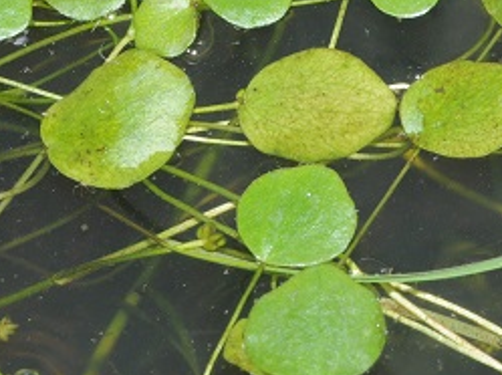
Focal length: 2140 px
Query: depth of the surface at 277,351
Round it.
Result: 29 cm
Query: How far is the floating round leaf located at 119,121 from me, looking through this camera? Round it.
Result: 30 cm
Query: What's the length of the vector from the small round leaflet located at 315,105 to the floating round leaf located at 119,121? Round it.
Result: 3 cm
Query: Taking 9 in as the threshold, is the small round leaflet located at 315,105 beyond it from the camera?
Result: Yes
